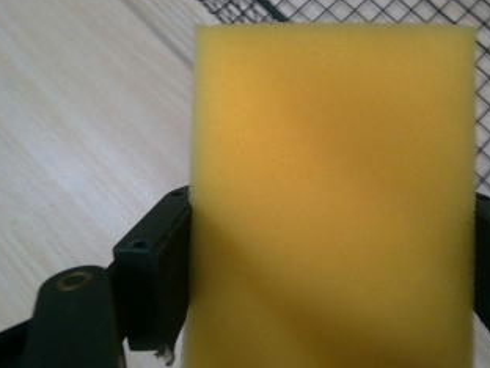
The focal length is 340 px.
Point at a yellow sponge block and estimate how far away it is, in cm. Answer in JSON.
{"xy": [333, 154], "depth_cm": 7.5}
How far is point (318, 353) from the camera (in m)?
0.077
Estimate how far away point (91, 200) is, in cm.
20.8
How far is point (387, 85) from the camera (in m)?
0.074
